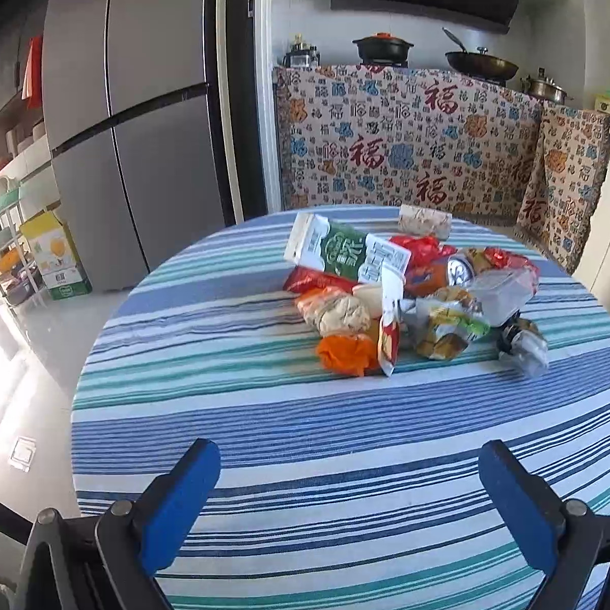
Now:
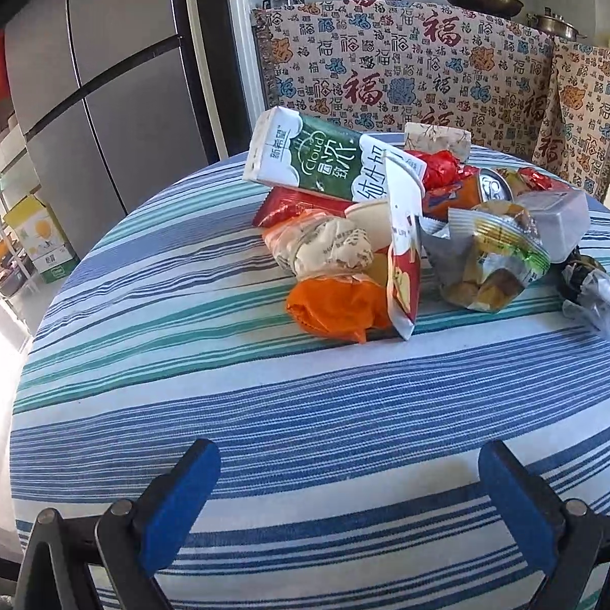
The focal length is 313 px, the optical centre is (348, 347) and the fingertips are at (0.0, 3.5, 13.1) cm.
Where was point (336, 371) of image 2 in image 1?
[344, 393]
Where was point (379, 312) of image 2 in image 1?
[373, 358]
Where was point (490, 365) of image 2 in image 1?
[442, 393]
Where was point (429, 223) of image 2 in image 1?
[406, 304]
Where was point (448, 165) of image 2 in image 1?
[429, 248]
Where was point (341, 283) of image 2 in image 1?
[350, 339]
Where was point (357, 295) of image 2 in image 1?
[359, 347]
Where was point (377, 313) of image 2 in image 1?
[371, 358]
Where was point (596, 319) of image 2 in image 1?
[522, 364]
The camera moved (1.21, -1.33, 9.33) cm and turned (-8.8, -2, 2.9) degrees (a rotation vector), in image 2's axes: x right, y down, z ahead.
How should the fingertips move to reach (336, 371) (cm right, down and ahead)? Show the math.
Match in image 1: (344, 393)
Lens distortion: small
Without the rotation = (344, 393) rotated by (8.8, 2, -2.9) degrees = (356, 344)
Disparity in y = 344 − 371 = -27 px
Pixels from centre = 344 − 347 = -3 px
Depth = (focal length × move down − pixels from centre × move ahead) ÷ disparity = (313 × (-1.33) − (-3) × 9.33) ÷ (-27) = (-416.29 − (-27.99)) ÷ (-27) = -388.3 ÷ (-27) = 14.4 cm
Right of the camera = (x − centre x) × depth ÷ focal length = (336 − 348) × 14.4 ÷ 313 = -0.6 cm
Down from the camera = (y − centre y) × depth ÷ focal length = (371 − 347) × 14.4 ÷ 313 = 1.1 cm
From the fingertips = (right, down, depth) − fingertips = (-0.6, 1.1, 14.4) − (0.0, 3.5, 13.1) = (-0.6, -2.4, 1.3) cm
Between the fingers? no
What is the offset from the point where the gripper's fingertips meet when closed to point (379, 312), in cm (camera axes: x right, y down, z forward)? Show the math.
Match in image 1: (373, 358)
Lens distortion: small
Without the rotation = (373, 358) rotated by (8.8, 2, -2.9) degrees = (384, 308)
Disparity in x = 384 − 379 = 5 px, too small to triangulate
Estimated depth ≈ 14.4 cm
Right of the camera = (x − centre x) × depth ÷ focal length = (379 − 348) × 14.4 ÷ 313 = 1.4 cm
Down from the camera = (y − centre y) × depth ÷ focal length = (312 − 347) × 14.4 ÷ 313 = -1.6 cm
From the fingertips = (right, down, depth) − fingertips = (1.4, -1.6, 14.4) − (0.0, 3.5, 13.1) = (1.4, -5.1, 1.3) cm
Between the fingers? no
